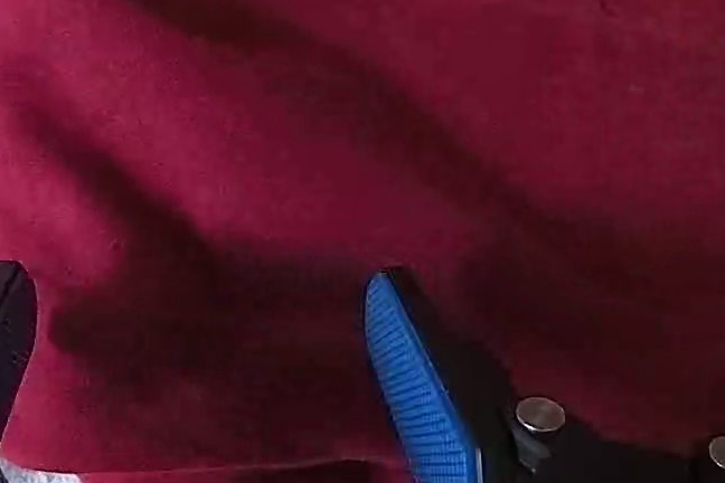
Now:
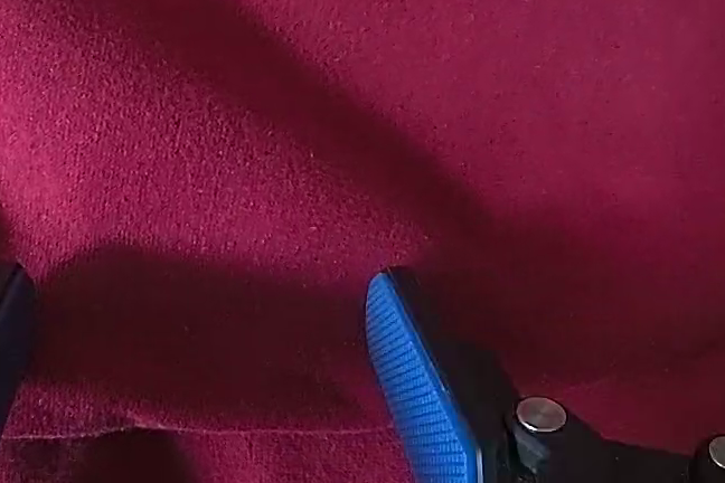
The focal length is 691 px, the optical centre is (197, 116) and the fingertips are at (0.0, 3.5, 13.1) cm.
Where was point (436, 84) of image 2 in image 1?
[561, 165]
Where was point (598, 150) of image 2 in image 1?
[688, 219]
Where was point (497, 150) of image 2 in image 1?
[599, 217]
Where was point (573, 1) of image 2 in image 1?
[667, 91]
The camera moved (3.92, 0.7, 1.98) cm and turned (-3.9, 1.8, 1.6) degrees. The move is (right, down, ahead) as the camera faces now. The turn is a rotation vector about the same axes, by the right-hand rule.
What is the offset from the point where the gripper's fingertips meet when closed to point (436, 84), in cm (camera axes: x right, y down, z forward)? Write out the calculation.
Match in image 1: (561, 165)
Lens distortion: too large to triangulate
Estimated depth: about 14.5 cm
Right of the camera: about 5.3 cm
Down from the camera: about -0.7 cm
Offset = (right, down, depth) - fingertips = (5.3, -0.7, 14.5) - (0.0, 3.5, 13.1) = (5.3, -4.2, 1.4) cm
Would the fingertips close on that exact spot? no
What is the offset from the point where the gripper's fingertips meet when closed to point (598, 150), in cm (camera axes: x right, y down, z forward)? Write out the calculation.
Match in image 1: (688, 219)
Lens distortion: too large to triangulate
Estimated depth: about 14.1 cm
Right of the camera: about 9.3 cm
Down from the camera: about 0.8 cm
Offset = (right, down, depth) - fingertips = (9.3, 0.8, 14.1) - (0.0, 3.5, 13.1) = (9.3, -2.7, 1.0) cm
Would the fingertips close on that exact spot? no
